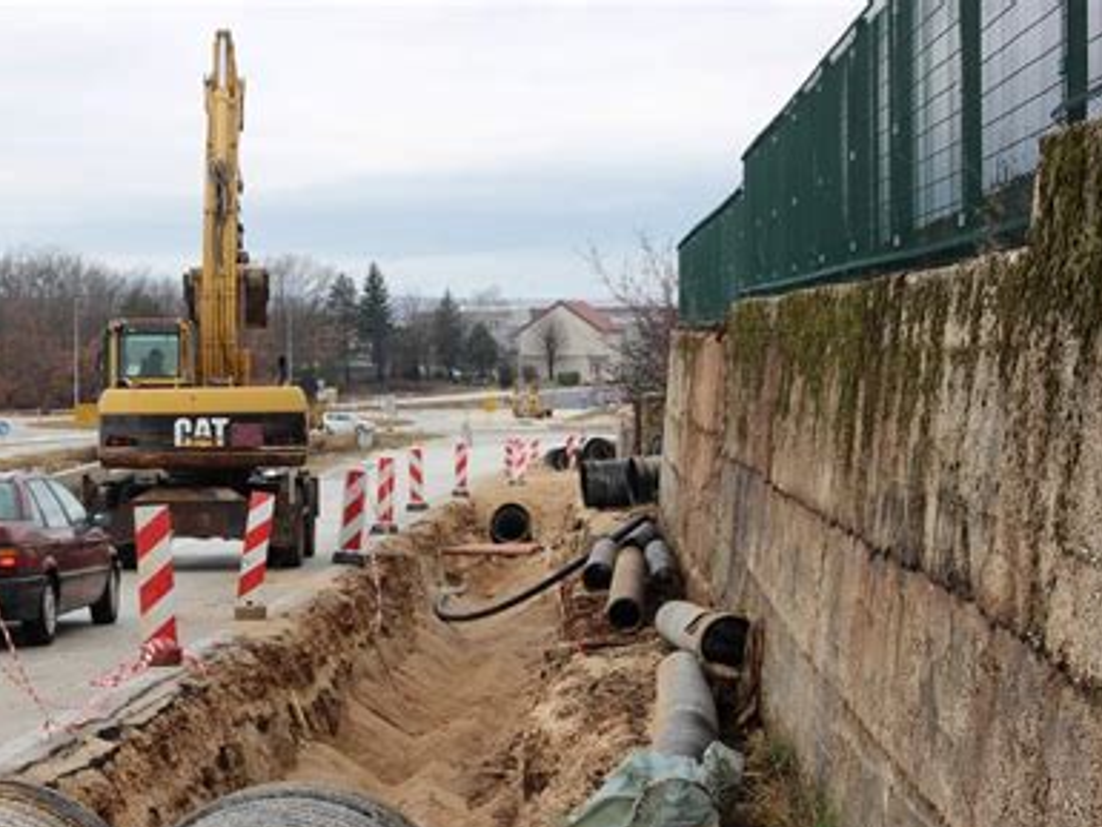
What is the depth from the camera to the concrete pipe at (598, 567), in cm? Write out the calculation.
Edge pixels: (608, 536), (591, 590)
Actual span across the view ≈ 42.4 cm
Span in pixels = √((608 - 591)² + (590 - 536)²) = 57 px
Focal length ≈ 1990 px
Depth = focal length × actual span / span in pixels = 1990 × 42.4 / 57 = 1480.3 cm
